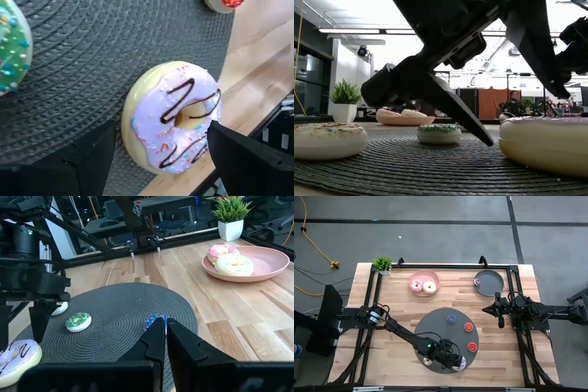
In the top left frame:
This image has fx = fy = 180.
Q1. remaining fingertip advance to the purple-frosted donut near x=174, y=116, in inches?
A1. 0.3 inches

